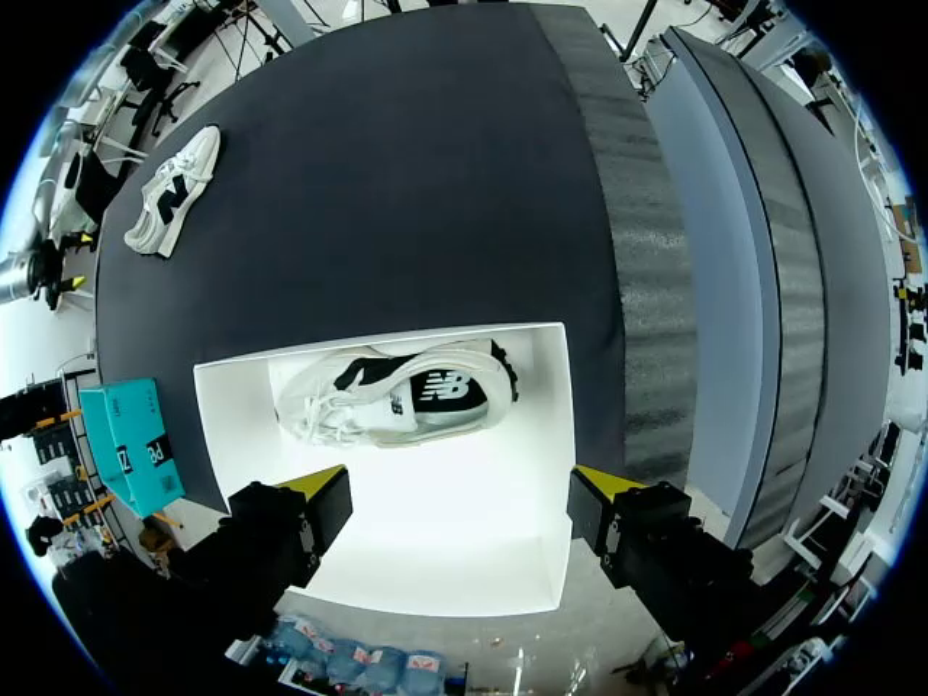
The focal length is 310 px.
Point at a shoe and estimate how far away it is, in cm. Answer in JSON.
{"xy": [363, 395], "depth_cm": 29.2}
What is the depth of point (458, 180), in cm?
33.8
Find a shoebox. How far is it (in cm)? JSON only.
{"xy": [456, 529], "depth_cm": 37.9}
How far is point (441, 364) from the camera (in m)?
0.279
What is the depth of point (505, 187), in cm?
33.4
